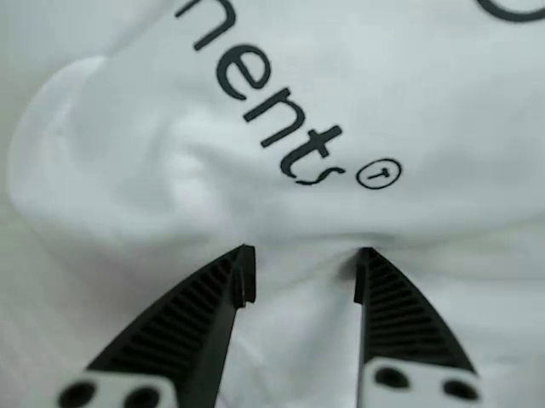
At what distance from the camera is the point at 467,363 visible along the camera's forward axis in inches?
3.19

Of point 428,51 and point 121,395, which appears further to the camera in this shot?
point 428,51

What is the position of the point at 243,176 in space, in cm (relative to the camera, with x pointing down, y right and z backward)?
(-0.9, -0.9, -12.0)

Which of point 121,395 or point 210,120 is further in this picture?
point 210,120

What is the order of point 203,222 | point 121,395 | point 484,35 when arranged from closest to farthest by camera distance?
1. point 121,395
2. point 484,35
3. point 203,222

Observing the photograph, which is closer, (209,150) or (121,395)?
(121,395)

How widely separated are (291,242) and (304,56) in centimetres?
5.7

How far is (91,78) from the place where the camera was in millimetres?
111

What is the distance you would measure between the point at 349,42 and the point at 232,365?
0.390ft

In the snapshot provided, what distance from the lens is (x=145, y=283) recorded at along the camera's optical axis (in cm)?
13.4

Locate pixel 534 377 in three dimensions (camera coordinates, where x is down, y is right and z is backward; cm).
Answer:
(6.2, 9.4, -13.8)

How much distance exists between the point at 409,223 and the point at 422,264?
17 mm

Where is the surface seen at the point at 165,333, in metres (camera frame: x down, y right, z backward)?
(0.031, -0.025, -0.091)

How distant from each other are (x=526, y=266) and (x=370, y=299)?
2.38 inches

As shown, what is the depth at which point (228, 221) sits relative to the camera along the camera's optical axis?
0.416 feet

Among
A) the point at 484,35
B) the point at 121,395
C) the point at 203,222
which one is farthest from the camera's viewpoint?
the point at 203,222

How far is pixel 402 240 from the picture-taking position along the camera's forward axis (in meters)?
0.125

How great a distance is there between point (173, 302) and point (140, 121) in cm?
5.3

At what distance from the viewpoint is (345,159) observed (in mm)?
116

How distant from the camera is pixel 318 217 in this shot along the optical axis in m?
0.123

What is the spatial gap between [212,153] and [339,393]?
10.1 cm

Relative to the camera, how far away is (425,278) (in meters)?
0.131

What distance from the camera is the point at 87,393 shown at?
7.6 centimetres
